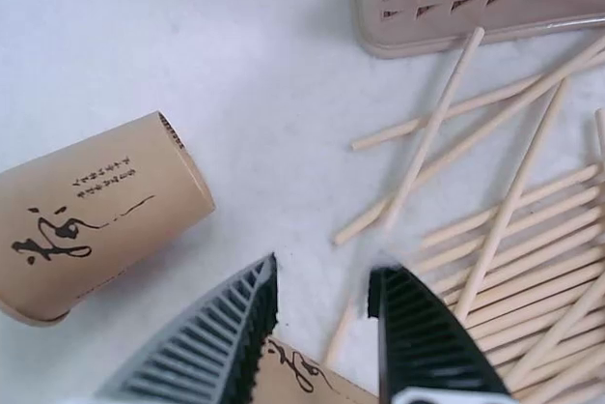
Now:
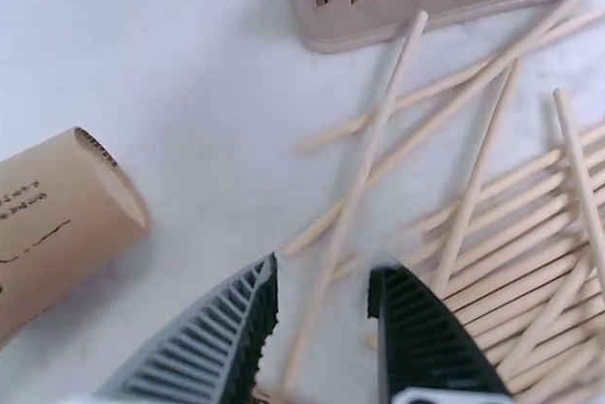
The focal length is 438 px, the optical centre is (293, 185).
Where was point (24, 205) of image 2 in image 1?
[116, 179]
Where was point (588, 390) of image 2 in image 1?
[602, 386]
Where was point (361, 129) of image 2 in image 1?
[412, 132]
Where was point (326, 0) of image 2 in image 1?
[394, 13]
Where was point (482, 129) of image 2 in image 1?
[526, 140]
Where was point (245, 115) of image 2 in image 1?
[304, 111]
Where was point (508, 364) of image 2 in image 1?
[532, 356]
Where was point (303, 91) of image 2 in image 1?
[360, 92]
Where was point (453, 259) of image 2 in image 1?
[489, 258]
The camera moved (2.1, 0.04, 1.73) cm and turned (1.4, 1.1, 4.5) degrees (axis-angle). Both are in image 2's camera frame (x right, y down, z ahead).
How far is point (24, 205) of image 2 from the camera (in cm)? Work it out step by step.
Same point in image 1: (116, 179)
Lens distortion: small
With the camera's turn undone = (116, 179) rotated by (-1.4, -1.1, -4.5) degrees = (107, 204)
Shift in x = 107 - 24 = 83 px
Pixels from centre = 107 - 293 = -186 px
Depth = (focal length × move right - pixels from centre × move ahead) / shift = (438 × 2.1 - (-186) × 1.73) / 83 = (919.8 - (-321.78)) / 83 = 1241.58 / 83 = 15.0 cm
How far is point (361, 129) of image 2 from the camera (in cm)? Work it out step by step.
Same point in image 1: (412, 132)
Lens distortion: small
With the camera's turn undone = (412, 132) rotated by (-1.4, -1.1, -4.5) degrees = (399, 134)
Shift in x = 399 - 361 = 38 px
Pixels from centre = 399 - 293 = 106 px
Depth = (focal length × move right - pixels from centre × move ahead) / shift = (438 × 2.1 - 106 × 1.73) / 38 = (919.8 - 183.38) / 38 = 736.42 / 38 = 19.4 cm
